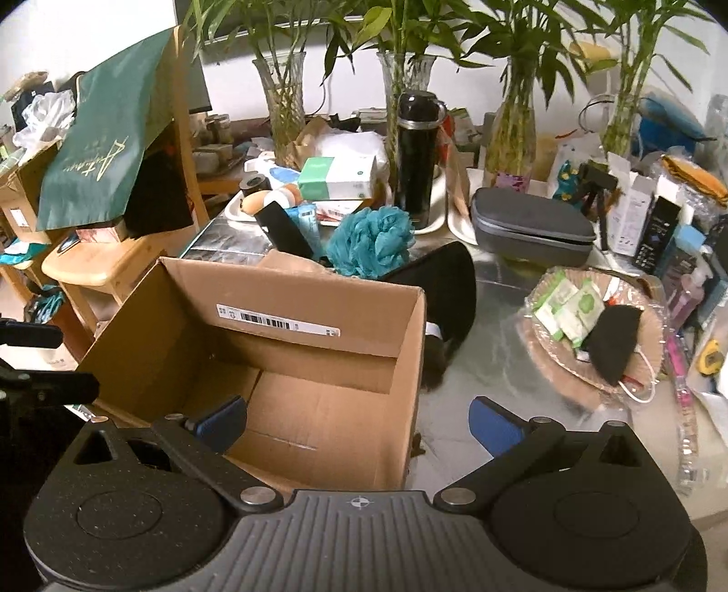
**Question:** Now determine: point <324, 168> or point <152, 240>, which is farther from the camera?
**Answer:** point <152, 240>

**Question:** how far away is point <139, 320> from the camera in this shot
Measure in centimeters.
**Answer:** 27.2 centimetres

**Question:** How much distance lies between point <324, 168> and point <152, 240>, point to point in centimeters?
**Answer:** 45.7 centimetres

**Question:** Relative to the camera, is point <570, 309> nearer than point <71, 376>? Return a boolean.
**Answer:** false

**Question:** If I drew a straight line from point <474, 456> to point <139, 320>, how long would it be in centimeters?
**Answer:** 36.3 centimetres

